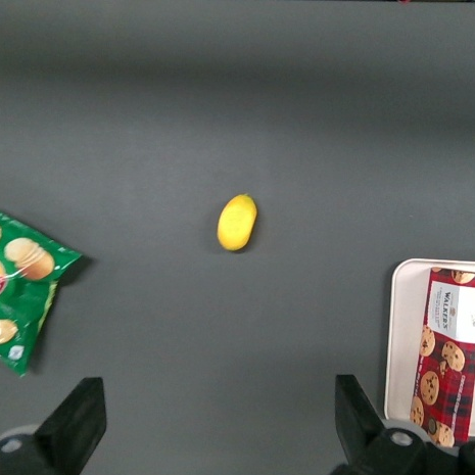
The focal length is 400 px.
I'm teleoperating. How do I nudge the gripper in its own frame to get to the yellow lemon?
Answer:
0 centimetres right, 4 centimetres up and 41 centimetres forward
